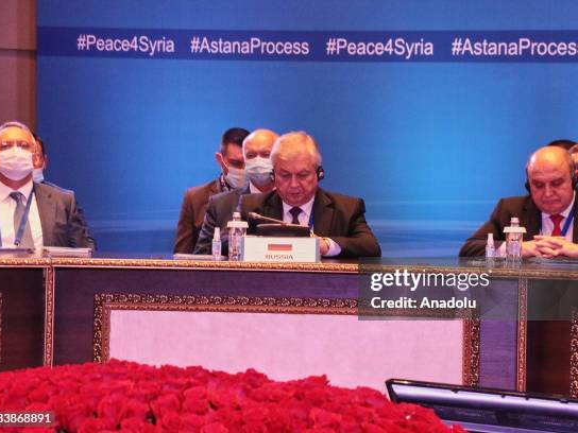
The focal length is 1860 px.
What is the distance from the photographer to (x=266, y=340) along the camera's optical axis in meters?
7.01

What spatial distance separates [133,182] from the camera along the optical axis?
12454 millimetres

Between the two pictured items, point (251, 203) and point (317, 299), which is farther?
point (251, 203)

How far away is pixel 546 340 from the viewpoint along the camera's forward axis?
692 cm

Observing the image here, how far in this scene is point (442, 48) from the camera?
1223cm

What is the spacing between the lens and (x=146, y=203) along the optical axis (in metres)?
12.5

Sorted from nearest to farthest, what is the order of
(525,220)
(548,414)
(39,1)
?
(548,414) → (525,220) → (39,1)

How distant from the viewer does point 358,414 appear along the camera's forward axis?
6.08ft

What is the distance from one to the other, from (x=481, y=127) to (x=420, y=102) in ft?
1.45

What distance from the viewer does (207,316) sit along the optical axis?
7.10 m

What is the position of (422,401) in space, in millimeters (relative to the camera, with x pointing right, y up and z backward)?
(140, -194, -1950)

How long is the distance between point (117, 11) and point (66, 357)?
17.9 feet

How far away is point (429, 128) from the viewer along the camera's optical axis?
40.7 feet

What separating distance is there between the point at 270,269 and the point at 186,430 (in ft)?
17.7

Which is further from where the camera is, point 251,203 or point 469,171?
point 469,171

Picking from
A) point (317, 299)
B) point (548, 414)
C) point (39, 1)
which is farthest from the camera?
point (39, 1)

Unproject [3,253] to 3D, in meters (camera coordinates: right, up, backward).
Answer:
(-1.16, -0.15, -7.54)

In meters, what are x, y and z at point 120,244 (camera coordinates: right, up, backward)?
(-1.13, -0.19, -12.46)

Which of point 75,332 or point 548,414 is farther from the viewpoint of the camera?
point 75,332

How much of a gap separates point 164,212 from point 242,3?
1.49m

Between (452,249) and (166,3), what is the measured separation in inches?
98.1

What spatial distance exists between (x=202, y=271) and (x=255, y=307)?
0.25 metres

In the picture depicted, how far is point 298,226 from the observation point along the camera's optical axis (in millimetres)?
7348
